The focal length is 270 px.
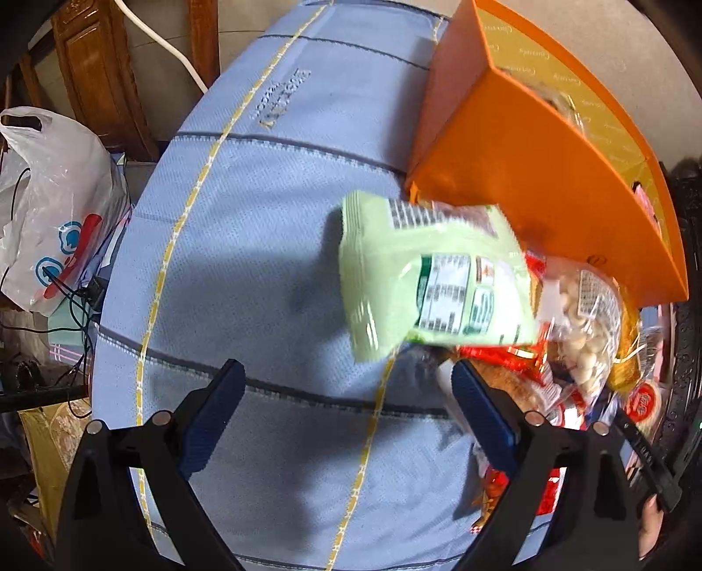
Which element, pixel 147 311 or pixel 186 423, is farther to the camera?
pixel 147 311

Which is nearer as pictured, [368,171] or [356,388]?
[356,388]

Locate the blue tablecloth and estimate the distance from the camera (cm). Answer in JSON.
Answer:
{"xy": [263, 264], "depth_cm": 13.7}

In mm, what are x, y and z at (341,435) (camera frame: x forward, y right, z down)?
(129, -3, 77)

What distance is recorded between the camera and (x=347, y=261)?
0.123 m

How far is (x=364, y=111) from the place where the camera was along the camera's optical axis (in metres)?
0.164

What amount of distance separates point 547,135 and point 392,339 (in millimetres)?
117

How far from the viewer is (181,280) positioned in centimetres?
12.9

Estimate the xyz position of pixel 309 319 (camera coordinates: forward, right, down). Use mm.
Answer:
(137, -19, 15)

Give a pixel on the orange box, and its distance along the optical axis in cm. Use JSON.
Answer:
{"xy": [548, 175], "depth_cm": 9.8}

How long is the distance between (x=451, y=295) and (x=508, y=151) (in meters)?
0.077

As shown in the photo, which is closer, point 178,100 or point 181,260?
point 181,260

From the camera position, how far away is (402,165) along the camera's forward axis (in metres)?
0.160

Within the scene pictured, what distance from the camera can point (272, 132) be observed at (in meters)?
0.150

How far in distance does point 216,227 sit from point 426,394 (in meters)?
0.151

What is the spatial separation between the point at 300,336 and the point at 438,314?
0.225 ft

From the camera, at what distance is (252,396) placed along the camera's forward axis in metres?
0.126

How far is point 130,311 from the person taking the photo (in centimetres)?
12.1

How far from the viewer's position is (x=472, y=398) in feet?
0.281

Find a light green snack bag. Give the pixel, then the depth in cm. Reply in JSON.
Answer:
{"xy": [434, 280], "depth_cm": 11.7}

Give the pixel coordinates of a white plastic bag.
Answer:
(52,206)
